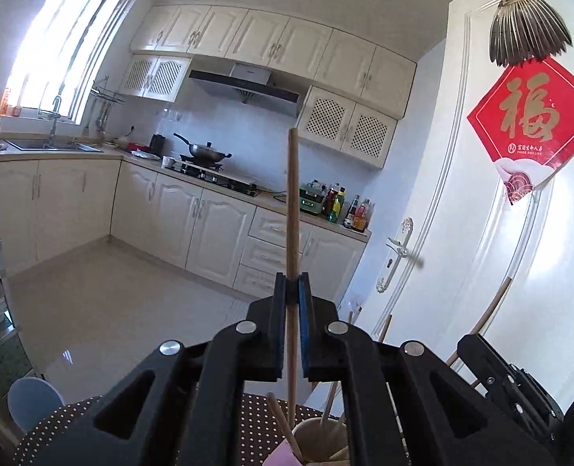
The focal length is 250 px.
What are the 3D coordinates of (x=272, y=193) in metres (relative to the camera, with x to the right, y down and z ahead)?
(-0.120, -0.328, 2.019)

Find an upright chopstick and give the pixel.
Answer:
[292,228]

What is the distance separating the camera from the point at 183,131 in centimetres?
195.0

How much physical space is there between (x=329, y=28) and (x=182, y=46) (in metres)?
1.202

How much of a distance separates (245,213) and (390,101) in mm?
1350

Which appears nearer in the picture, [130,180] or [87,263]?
[87,263]

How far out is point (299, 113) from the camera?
1687 mm

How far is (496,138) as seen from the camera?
372mm

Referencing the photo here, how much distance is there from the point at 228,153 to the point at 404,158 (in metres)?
1.311

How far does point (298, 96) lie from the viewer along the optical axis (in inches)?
58.96

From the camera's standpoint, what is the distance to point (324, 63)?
4.874 ft

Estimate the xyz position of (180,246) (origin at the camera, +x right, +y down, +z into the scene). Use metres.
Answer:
(-0.789, 0.107, 1.706)

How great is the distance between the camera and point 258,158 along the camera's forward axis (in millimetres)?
2003

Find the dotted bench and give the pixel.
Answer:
(72,422)

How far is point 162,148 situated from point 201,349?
2.352 meters

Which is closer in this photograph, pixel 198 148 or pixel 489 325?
pixel 489 325

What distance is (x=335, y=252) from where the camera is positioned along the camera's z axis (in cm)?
166.2

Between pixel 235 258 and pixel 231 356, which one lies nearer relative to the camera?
pixel 231 356

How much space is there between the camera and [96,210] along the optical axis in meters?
1.442
